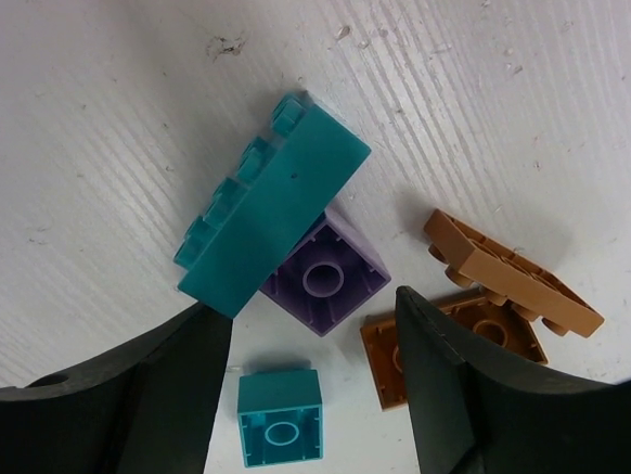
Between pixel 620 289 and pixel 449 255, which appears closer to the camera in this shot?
pixel 449 255

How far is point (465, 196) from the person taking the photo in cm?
15.2

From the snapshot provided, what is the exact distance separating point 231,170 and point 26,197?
0.064 meters

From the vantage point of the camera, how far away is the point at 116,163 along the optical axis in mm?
134

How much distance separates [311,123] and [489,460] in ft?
0.261

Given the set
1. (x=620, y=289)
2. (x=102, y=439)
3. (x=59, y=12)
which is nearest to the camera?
(x=102, y=439)

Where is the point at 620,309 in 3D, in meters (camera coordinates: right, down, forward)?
(0.137, 0.033, 0.186)

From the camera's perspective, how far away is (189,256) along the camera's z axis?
0.127 m

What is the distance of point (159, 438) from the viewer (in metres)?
0.087

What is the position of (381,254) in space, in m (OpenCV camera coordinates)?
(0.024, 0.006, 0.159)

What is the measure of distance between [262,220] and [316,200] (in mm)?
15

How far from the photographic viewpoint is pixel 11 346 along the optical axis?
0.158 meters

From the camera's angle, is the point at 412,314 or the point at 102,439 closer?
the point at 102,439

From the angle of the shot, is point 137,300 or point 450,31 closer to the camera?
point 450,31

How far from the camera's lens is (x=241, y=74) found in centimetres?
12.6

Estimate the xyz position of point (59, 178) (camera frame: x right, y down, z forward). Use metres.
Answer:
(-0.079, -0.018, 0.134)

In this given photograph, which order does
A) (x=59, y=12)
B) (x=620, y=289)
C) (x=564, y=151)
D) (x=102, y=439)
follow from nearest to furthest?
(x=102, y=439)
(x=59, y=12)
(x=564, y=151)
(x=620, y=289)

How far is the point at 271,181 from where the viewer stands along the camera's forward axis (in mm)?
110

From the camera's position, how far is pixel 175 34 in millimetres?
120

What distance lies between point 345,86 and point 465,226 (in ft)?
0.222

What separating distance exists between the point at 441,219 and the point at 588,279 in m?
0.080

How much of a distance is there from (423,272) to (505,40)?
0.084m

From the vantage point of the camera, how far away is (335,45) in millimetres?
126
